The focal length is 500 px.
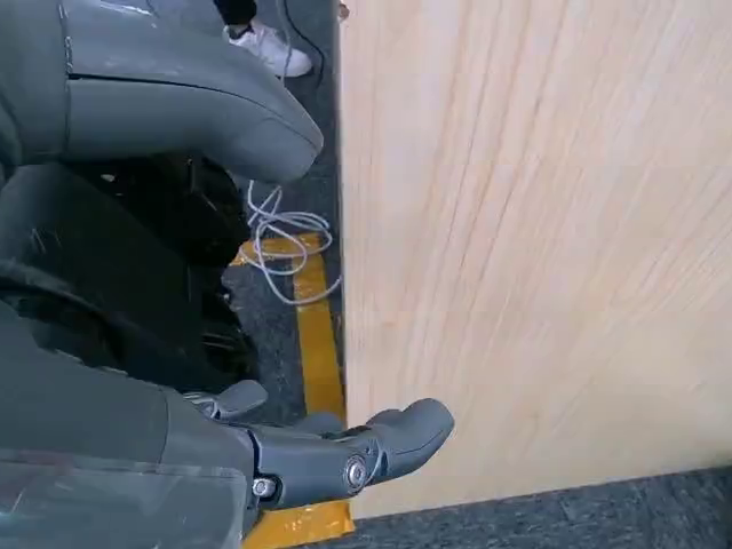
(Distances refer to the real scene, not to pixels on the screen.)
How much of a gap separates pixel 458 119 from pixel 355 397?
0.743ft

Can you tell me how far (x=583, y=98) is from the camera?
208 millimetres

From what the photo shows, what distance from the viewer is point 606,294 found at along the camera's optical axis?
0.33 metres

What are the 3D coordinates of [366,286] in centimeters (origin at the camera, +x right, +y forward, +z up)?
(0.0, 26.6, -0.6)

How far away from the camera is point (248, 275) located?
0.83 metres

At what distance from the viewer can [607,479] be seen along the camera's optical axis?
2.222 ft

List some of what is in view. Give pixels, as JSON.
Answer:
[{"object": "white cable", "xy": [287, 235]}]

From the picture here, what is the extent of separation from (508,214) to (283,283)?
0.62 m

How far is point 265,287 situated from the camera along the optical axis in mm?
823

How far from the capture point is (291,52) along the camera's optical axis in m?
1.10

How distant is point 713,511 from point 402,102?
0.76 meters

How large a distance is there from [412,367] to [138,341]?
7.07 inches

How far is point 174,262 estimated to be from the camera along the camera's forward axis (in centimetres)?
34.5

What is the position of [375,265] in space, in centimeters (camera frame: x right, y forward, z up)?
(0.4, 25.5, 0.4)

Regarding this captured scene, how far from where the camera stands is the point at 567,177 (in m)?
0.24

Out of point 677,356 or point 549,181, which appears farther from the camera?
point 677,356

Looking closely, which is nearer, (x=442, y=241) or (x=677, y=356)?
(x=442, y=241)

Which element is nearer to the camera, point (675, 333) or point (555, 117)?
point (555, 117)
